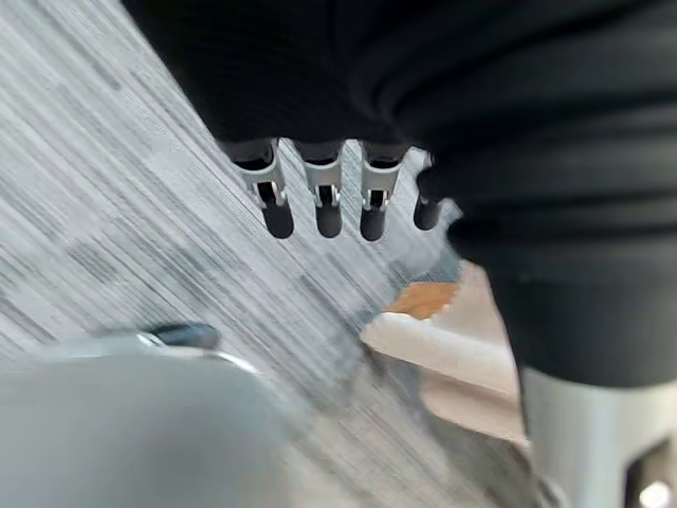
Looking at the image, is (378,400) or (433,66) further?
(378,400)

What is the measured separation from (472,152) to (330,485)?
30.51 inches

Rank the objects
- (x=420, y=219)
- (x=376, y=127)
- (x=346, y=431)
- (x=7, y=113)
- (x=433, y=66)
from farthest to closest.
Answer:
(x=346, y=431) > (x=7, y=113) > (x=420, y=219) > (x=376, y=127) > (x=433, y=66)

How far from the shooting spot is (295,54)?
0.209 ft

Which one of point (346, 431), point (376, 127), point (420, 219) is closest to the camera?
point (376, 127)

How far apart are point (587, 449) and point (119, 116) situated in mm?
679

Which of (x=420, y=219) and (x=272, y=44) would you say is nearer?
(x=272, y=44)

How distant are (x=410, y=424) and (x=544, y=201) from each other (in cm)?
77.1

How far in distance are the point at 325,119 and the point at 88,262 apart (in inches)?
23.72

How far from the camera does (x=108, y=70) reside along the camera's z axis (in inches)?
20.27

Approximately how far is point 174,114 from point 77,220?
23.2 centimetres

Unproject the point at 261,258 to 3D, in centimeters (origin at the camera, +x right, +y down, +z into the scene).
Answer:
(-16.2, -1.0, 60.3)

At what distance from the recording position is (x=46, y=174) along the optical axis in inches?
19.55

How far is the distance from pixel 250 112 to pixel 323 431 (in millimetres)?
688

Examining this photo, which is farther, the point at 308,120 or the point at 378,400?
the point at 378,400

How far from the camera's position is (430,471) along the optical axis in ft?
2.444

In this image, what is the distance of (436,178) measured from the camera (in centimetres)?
6.8

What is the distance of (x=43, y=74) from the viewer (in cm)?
48.9

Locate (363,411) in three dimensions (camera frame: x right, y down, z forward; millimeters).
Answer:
(34, 314, 683)

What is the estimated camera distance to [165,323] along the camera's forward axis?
1.833 feet

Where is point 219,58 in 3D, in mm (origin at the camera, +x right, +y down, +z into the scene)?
(-27, -43, 68)

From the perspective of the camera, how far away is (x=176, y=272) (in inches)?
22.05

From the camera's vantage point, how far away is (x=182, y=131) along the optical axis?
0.552 meters
